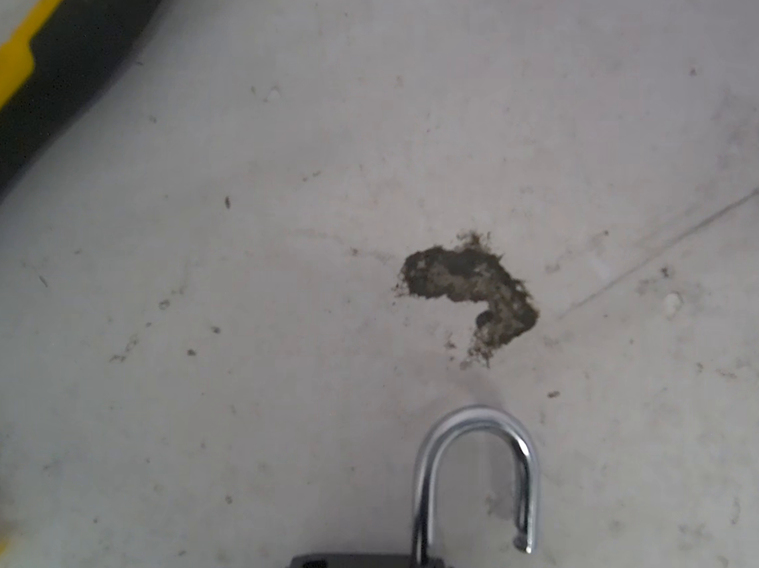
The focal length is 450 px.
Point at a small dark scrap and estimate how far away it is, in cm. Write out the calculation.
Location: (460, 274)
Edge pixels: (426, 249), (512, 339)
Span in the image = √((512 − 426)² + (339 − 249)²) = 124 px
Physical span ≈ 2.8 cm
Distance = focal length × physical span / span in the image = 450 × 2.8 / 124 = 10.2 cm
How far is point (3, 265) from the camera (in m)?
0.107
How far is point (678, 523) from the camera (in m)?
0.100
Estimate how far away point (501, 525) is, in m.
0.101
